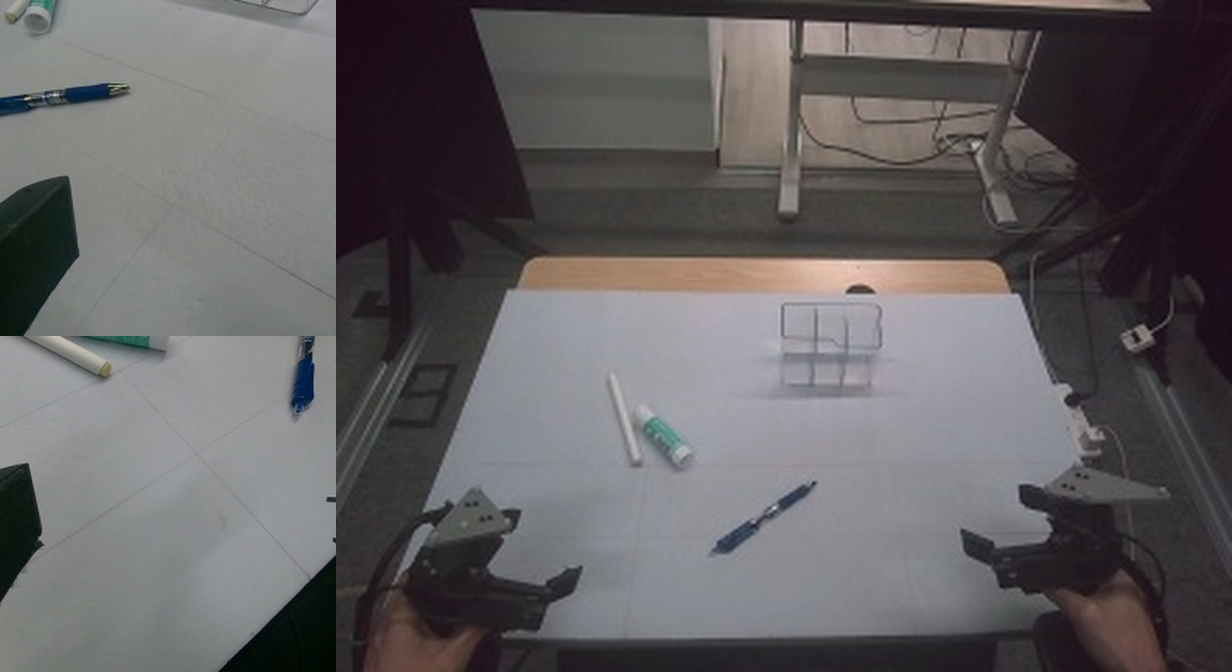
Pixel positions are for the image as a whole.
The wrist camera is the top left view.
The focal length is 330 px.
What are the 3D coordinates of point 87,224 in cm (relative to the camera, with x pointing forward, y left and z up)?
(22.3, 5.1, -3.7)

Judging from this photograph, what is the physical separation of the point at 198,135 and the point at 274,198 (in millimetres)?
74

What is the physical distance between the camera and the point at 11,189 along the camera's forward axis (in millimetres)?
257

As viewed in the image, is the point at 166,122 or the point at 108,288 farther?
the point at 166,122

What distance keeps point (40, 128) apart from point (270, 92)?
189 millimetres

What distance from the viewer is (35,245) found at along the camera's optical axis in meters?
0.074

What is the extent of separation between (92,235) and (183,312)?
77mm

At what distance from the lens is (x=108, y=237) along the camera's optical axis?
0.213m

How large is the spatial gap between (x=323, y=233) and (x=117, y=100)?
0.624 feet

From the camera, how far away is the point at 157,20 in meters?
0.338

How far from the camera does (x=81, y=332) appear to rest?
18.5cm

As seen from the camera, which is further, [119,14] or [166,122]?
[119,14]

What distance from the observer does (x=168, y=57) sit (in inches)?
11.82

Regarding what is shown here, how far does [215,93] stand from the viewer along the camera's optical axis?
26.0cm

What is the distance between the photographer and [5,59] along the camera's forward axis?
361 millimetres

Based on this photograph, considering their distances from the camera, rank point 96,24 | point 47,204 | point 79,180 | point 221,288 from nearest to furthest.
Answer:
point 47,204, point 221,288, point 79,180, point 96,24

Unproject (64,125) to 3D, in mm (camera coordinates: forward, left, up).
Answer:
(281, 83, 35)
